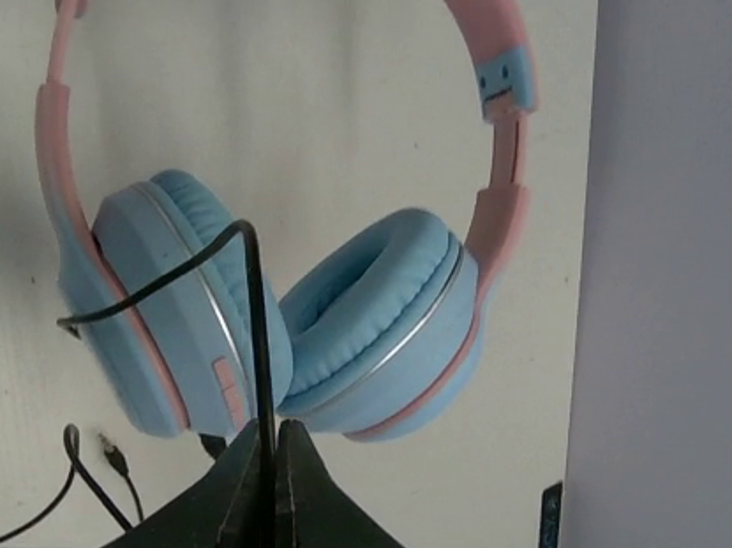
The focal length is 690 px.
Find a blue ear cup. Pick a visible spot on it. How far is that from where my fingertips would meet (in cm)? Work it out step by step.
Where the fingertips would meet: pixel (271, 418), depth ≈ 14.9 cm
Blue ear cup: pixel (380, 318), depth ≈ 22.7 cm
Ahead = object depth − fingertip depth = 22.7 − 14.9 = 7.8 cm
Right of the fingertips ≈ 3.2 cm
Down from the fingertips ≈ -2.4 cm
Total distance = √(ahead² + right² + down²) = √(7.8² + 3.2² + (-2.4)²) = 8.8 cm
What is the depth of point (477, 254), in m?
0.26
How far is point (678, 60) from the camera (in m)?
0.54
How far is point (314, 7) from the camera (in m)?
0.42
